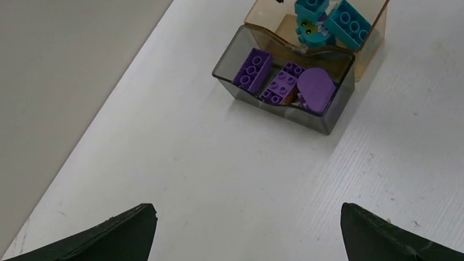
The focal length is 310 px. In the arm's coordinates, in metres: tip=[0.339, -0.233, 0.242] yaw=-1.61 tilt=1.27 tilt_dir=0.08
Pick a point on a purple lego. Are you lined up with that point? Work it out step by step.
Purple lego: pixel (252, 73)
Spot straight below the gripper: (323, 256)
Error right in the picture ≈ -0.068 m
Error up in the picture ≈ 0.237 m
Picture right, in the arm's axes = (cos(yaw), sin(yaw)) = (cos(-1.61), sin(-1.61)) = (-0.039, -0.999)
Picture up, in the arm's axes = (-sin(yaw), cos(yaw)) = (0.999, -0.039)
Move = error right × picture right + error up × picture up = -0.068 × (-0.039, -0.999) + 0.237 × (0.999, -0.039) = (0.239, 0.059) m
Target = tip + move = (0.339, -0.233) + (0.239, 0.059) = (0.578, -0.174) m
Distance to move = √(0.239² + 0.059²) = 0.246 m
Lined up (within 0.02 m)? 0.246 ≥ 0.02, so no
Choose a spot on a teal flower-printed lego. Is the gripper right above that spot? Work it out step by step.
Teal flower-printed lego: pixel (345, 21)
Spot straight below the gripper: (323, 256)
Error right in the picture ≈ 0.056 m
Error up in the picture ≈ 0.269 m
Picture right, in the arm's axes = (cos(yaw), sin(yaw)) = (cos(-1.61), sin(-1.61)) = (-0.039, -0.999)
Picture up, in the arm's axes = (-sin(yaw), cos(yaw)) = (0.999, -0.039)
Move = error right × picture right + error up × picture up = 0.056 × (-0.039, -0.999) + 0.269 × (0.999, -0.039) = (0.267, -0.066) m
Target = tip + move = (0.339, -0.233) + (0.267, -0.066) = (0.606, -0.299) m
Distance to move = √(0.267² + (-0.066)²) = 0.275 m
Lined up (within 0.02 m)? 0.275 ≥ 0.02, so no
